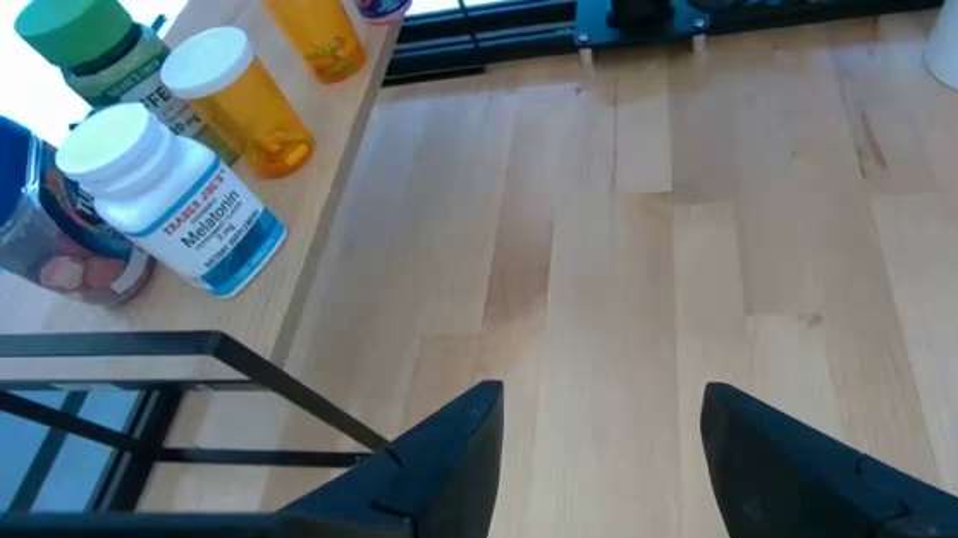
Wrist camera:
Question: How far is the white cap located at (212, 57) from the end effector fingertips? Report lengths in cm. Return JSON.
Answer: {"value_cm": 27.2}

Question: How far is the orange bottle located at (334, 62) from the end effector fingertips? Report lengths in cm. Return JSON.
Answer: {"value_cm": 31.9}

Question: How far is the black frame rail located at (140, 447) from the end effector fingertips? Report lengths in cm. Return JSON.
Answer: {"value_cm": 42.3}

